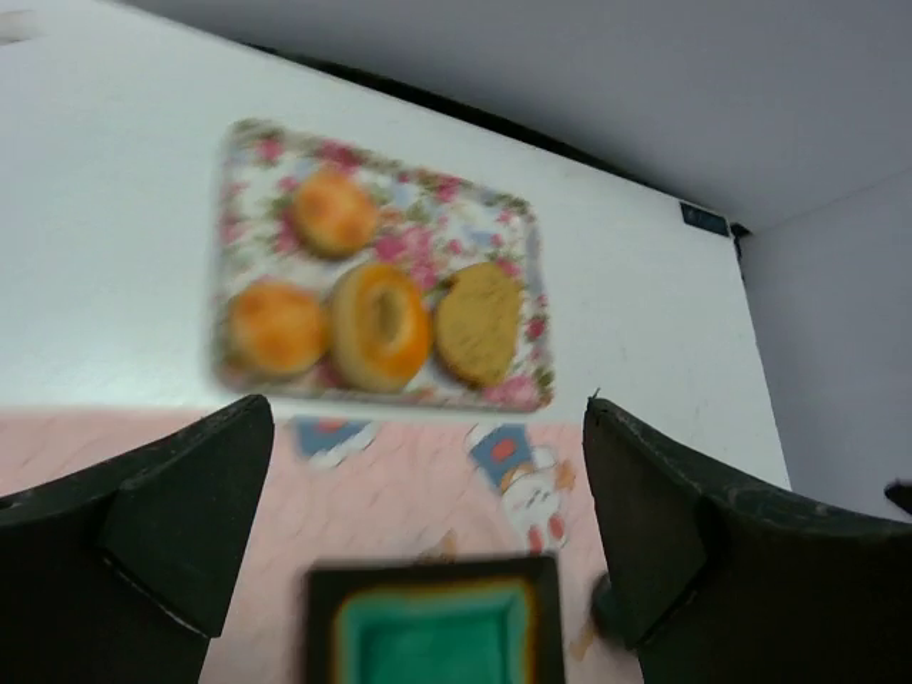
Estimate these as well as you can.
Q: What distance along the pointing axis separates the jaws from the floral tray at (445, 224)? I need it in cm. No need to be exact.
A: 33
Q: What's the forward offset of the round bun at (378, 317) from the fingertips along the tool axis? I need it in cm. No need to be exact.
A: 19
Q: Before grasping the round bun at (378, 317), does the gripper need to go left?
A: Yes.
